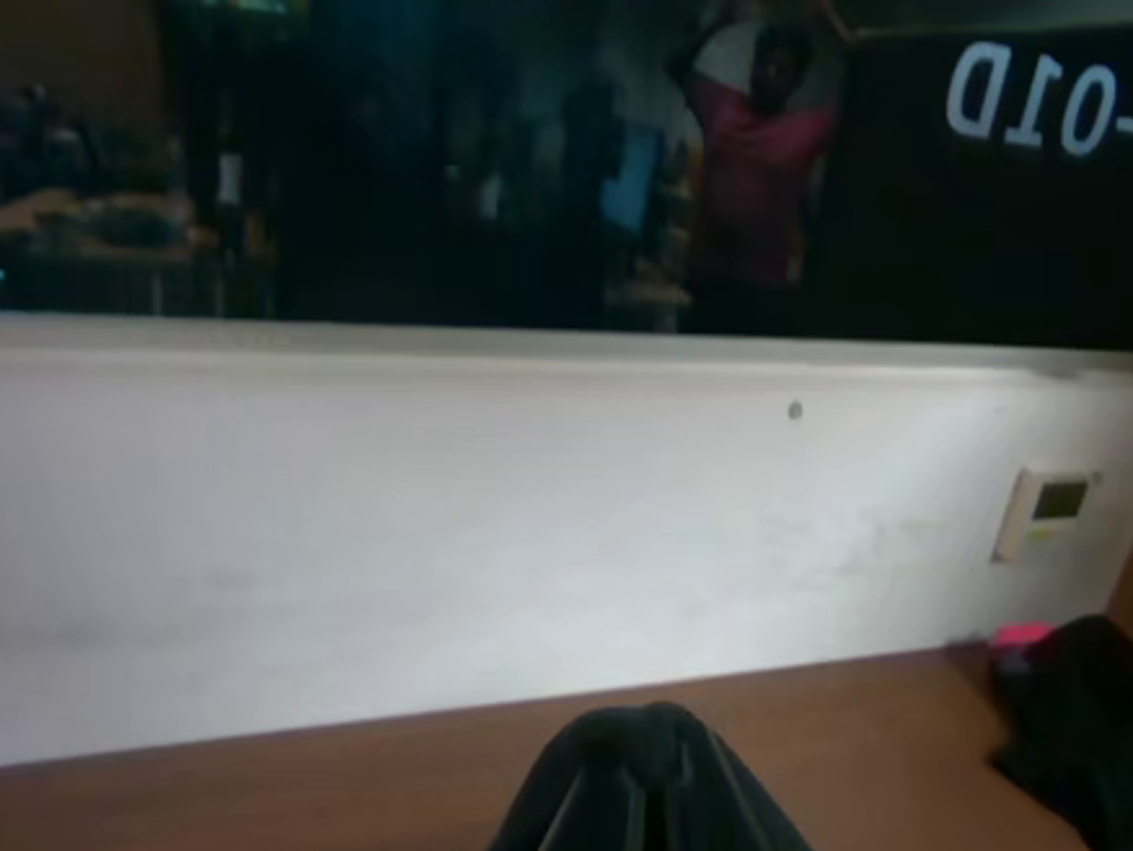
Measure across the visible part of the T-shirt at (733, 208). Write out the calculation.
Physical size: about 15.3 cm
Endpoints: (716, 276), (758, 116)
Apparent size = sqrt((758 - 716)^2 + (276 - 116)^2) = 165 px
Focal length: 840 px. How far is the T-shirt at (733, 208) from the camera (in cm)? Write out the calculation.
Depth = focal length * physical size / apparent size = 840 * 15.3 / 165 = 77.9 cm
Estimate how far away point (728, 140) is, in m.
0.788
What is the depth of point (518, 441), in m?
0.764
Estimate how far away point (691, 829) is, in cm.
6.8
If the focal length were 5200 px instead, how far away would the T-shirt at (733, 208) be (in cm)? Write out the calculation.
Depth = focal length * physical size / apparent size = 5200 * 15.3 / 165 = 482.2 cm
